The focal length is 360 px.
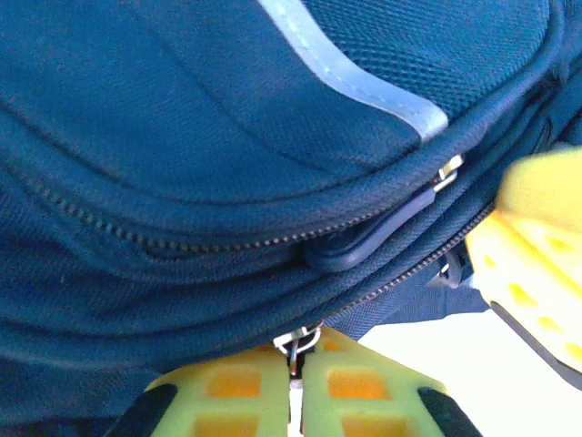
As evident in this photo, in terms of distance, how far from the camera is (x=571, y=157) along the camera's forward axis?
7.7 cm

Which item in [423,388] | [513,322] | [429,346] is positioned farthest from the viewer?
[429,346]

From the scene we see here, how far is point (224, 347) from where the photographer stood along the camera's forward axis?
7.2 cm

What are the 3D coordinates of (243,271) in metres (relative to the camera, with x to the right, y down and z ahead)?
(-0.010, 0.011, 0.073)

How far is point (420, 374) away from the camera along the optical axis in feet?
0.218

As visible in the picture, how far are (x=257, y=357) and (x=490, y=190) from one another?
67 millimetres

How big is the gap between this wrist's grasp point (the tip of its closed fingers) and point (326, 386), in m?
0.030

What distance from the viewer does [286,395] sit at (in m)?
0.062

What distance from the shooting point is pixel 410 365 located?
0.800ft

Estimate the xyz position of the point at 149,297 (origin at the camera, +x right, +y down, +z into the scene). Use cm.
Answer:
(-2.9, 1.6, 7.2)

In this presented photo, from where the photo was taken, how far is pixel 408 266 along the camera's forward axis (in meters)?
0.081

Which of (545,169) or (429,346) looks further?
(429,346)

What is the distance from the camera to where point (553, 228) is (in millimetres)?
70

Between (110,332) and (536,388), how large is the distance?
0.363 metres

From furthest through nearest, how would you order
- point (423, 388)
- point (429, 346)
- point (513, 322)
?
point (429, 346) > point (513, 322) > point (423, 388)

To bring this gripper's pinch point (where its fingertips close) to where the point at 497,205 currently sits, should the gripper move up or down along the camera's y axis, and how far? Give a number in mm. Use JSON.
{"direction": "up", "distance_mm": 37}

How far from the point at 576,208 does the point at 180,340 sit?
0.275 feet

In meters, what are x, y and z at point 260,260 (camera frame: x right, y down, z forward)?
(-0.006, 0.009, 0.073)

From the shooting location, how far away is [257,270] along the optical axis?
7.4 centimetres

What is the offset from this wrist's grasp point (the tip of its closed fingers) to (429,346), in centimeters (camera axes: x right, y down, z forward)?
(9.8, 5.8, 15.9)

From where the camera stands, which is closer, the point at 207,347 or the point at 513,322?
the point at 207,347

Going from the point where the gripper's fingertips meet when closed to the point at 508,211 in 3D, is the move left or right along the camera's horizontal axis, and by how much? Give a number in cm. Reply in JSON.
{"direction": "right", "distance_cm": 4.7}

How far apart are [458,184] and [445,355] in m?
0.220

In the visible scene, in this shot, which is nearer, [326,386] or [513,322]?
[326,386]

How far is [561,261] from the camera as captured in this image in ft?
0.241

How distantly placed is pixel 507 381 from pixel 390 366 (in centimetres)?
29.1
